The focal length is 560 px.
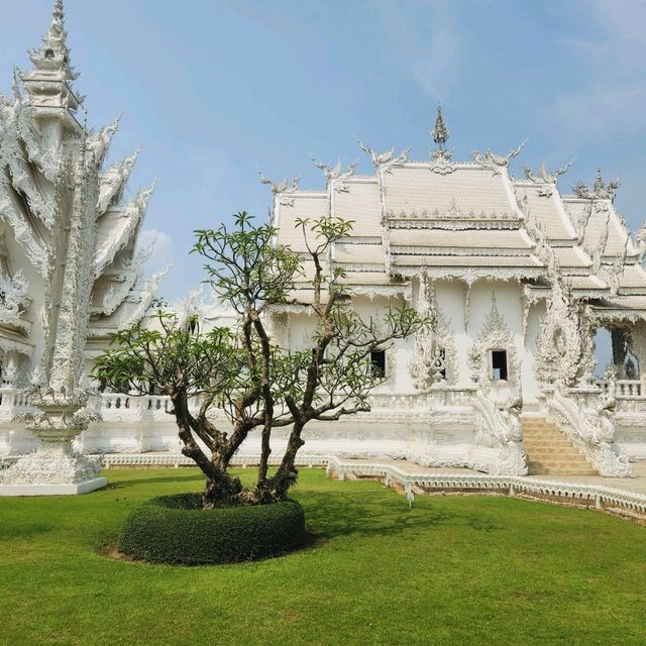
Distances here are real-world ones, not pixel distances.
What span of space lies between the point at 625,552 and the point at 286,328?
556 inches

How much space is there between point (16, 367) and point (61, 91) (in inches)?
409

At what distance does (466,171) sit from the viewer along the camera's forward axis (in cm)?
2380

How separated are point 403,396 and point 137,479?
6802 millimetres

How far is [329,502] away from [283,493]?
2291 mm

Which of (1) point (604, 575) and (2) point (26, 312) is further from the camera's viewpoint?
(2) point (26, 312)

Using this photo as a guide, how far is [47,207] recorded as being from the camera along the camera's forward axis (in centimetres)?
1766

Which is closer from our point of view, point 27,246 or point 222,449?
point 222,449

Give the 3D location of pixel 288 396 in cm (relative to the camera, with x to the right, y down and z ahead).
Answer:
(-39, 82, 630)

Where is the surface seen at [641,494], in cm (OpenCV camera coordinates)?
(433, 233, 765)

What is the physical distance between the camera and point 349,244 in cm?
2084

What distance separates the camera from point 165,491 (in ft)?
30.4

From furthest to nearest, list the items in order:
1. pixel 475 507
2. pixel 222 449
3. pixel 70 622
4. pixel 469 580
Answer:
pixel 475 507 → pixel 222 449 → pixel 469 580 → pixel 70 622

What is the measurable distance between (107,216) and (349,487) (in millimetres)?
15269

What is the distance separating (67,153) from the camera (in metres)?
18.7

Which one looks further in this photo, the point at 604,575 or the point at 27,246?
the point at 27,246

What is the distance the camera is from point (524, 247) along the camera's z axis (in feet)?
62.6

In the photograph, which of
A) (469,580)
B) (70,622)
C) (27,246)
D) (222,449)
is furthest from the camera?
(27,246)

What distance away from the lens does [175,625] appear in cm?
363

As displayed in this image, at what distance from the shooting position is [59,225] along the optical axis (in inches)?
535

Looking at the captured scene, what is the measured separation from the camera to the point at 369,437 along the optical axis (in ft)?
46.9

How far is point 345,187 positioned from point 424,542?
1940 centimetres

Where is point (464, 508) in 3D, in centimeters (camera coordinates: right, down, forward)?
(200, 261, 793)
